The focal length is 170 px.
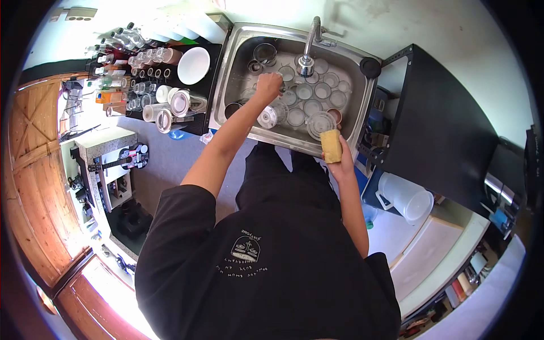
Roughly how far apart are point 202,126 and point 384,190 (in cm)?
82.7

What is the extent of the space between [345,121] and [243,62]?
54.5 centimetres

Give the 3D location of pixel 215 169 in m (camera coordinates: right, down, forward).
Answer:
(-0.108, 0.001, 0.316)

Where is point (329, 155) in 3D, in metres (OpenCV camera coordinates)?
(0.184, -0.045, 0.544)

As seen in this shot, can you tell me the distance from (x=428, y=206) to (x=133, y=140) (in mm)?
2641

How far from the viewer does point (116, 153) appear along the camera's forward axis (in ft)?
4.416

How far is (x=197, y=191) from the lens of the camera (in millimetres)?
266

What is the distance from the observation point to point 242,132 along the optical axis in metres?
0.398

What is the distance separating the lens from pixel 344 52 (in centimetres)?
53.1

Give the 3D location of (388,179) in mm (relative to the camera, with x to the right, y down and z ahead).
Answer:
(481, 42, 605)

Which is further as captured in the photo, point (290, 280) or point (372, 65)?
point (372, 65)

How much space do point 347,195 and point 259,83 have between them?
0.438m

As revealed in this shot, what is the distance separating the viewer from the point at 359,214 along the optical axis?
44.4 cm

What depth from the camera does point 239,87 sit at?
2.492ft

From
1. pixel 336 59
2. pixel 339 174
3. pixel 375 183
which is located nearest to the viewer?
pixel 339 174

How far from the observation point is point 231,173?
1.731 meters

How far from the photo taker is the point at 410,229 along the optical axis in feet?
2.615

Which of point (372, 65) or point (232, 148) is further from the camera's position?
point (372, 65)

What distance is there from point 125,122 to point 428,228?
331.1cm

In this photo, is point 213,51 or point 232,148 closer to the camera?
point 232,148

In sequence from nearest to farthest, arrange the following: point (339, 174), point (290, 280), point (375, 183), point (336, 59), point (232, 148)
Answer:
point (290, 280) → point (232, 148) → point (339, 174) → point (336, 59) → point (375, 183)

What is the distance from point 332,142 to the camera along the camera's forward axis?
1.734 ft

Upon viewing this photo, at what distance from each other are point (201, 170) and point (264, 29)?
2.028ft
